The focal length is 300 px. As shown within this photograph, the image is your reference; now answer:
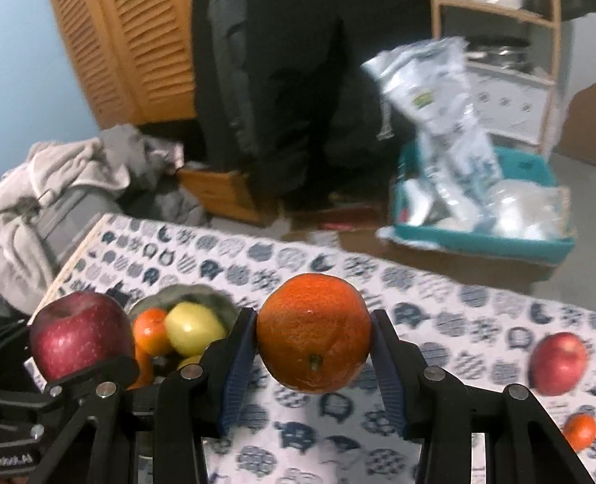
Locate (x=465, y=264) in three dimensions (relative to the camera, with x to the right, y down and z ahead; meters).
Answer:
(0.289, 0.038, 0.454)

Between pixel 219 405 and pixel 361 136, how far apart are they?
574 millimetres

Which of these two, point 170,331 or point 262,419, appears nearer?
point 262,419

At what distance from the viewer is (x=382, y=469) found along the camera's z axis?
0.223 meters

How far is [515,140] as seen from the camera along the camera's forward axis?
521 mm

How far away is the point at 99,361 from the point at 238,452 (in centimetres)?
20.2

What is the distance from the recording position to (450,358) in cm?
28.7

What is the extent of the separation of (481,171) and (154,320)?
58.9 centimetres

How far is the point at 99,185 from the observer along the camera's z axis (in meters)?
0.570

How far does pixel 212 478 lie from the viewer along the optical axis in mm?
220

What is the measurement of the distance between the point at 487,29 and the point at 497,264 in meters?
0.708

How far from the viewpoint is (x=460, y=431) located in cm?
5.0

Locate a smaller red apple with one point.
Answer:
(557, 363)

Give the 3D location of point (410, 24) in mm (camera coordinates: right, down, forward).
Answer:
(220, -439, 444)

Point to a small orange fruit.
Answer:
[580, 432]

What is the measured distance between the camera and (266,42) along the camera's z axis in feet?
1.376

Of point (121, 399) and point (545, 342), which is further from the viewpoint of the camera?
point (545, 342)

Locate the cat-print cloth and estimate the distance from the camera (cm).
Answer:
(334, 475), 22.5 cm

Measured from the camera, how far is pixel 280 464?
231mm

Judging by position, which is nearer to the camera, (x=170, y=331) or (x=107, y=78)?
(x=170, y=331)
